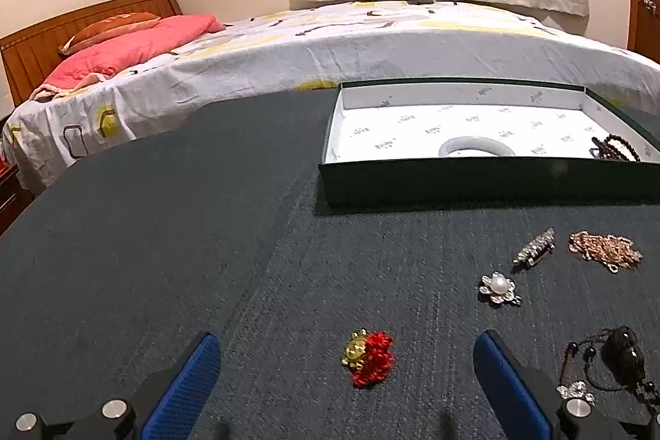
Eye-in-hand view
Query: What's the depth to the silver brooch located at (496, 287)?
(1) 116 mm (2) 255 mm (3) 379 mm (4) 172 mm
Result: 4
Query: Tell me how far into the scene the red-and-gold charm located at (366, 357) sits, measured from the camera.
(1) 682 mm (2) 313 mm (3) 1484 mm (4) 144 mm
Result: 4
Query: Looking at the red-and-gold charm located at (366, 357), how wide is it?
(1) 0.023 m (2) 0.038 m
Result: 1
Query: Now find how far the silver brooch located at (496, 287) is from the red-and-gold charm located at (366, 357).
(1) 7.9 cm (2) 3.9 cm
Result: 1
